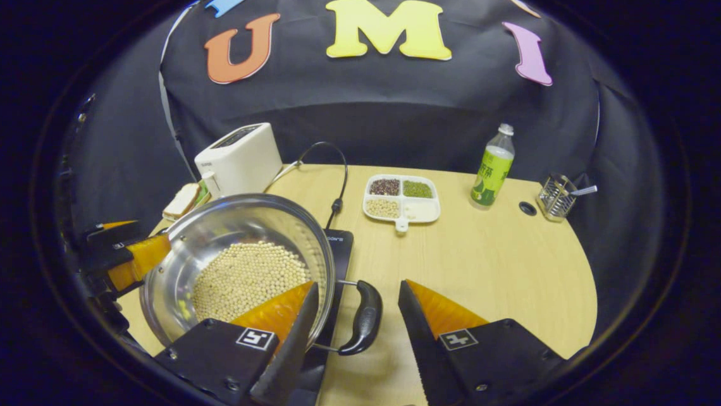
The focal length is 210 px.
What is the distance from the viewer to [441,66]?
421mm

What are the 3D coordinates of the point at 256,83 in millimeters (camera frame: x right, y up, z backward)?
(-328, 435, -472)

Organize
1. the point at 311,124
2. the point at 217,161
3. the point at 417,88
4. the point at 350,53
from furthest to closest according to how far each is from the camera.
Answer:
the point at 311,124 → the point at 417,88 → the point at 350,53 → the point at 217,161

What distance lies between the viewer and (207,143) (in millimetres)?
616

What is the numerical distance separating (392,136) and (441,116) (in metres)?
0.174

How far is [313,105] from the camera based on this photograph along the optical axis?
534 mm

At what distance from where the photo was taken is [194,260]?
8.37 inches

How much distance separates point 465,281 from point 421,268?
0.082m

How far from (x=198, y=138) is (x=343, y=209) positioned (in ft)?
2.389

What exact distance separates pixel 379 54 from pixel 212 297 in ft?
2.291

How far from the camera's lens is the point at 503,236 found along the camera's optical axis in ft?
1.127

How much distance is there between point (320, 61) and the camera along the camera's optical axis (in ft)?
1.414

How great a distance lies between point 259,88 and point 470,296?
796mm

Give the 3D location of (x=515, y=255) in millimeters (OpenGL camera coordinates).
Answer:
(307, -115, -301)

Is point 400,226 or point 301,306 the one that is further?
point 400,226

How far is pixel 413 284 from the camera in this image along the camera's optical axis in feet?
0.431

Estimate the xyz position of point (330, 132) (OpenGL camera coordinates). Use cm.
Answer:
(-9.3, 25.1, -59.4)

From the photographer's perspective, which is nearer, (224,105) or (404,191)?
(404,191)

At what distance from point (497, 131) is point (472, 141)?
0.106 meters

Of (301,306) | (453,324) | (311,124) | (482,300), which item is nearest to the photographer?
(453,324)

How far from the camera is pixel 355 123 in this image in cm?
57.0

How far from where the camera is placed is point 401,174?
21.04 inches

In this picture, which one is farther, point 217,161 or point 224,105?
point 224,105
